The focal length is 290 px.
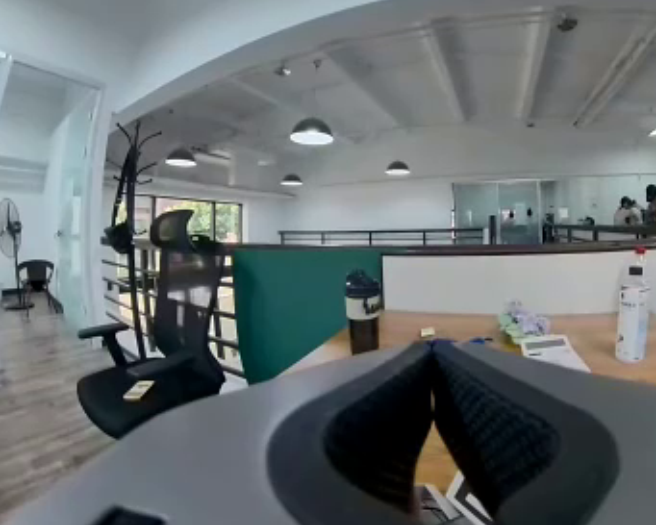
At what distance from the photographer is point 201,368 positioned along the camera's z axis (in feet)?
3.901

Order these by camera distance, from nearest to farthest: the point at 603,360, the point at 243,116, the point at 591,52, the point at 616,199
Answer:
the point at 603,360
the point at 591,52
the point at 616,199
the point at 243,116

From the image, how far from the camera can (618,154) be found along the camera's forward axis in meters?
3.035

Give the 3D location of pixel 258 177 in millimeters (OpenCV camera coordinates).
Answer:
(-1384, -1582, 5617)

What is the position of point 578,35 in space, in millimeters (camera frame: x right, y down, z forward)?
(2679, -2549, 1779)

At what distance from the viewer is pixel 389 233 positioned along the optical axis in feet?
16.335

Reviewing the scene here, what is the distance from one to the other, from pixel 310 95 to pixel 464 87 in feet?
8.009

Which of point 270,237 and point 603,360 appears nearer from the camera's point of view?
point 603,360

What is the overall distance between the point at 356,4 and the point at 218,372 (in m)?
1.729

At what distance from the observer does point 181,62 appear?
5.805 feet

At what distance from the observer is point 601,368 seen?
42.1 cm

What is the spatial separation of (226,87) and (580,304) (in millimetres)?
4911

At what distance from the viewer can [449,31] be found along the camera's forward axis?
239.9cm

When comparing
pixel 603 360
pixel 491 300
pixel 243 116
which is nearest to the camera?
pixel 603 360

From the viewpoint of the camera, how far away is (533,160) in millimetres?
3807

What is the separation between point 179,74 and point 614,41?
14.736 feet

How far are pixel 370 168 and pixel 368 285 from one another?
16.026 ft

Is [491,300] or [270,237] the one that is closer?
[491,300]

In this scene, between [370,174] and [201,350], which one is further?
[370,174]

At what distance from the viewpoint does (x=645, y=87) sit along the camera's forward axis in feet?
6.702

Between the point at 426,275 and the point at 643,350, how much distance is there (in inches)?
26.70

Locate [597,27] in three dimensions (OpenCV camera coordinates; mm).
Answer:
(2775, -2530, 1545)

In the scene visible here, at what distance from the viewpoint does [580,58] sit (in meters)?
2.121
